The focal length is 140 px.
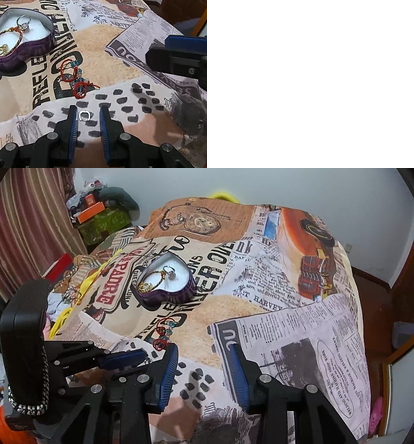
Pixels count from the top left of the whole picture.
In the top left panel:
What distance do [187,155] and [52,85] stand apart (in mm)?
152

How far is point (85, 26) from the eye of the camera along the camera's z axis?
20.6 centimetres

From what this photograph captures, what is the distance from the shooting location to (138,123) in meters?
0.127

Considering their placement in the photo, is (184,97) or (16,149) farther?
(184,97)

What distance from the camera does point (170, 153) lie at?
0.210 ft

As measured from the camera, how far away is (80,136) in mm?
112

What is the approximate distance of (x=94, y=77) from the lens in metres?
0.148

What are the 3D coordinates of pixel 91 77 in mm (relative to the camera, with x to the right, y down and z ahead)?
(-12, -7, 147)

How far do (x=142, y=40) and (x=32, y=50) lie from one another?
189 millimetres

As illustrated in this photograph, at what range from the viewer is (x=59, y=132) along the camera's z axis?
0.276 feet

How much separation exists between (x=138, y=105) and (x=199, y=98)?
0.092m

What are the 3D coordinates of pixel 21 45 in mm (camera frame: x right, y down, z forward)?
(-102, -48, 148)

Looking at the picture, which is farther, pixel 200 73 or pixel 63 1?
pixel 63 1

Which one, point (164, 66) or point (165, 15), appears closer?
point (164, 66)

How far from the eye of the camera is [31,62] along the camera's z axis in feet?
0.580

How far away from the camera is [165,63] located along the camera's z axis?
9.5cm

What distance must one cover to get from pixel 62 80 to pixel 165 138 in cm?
11.9
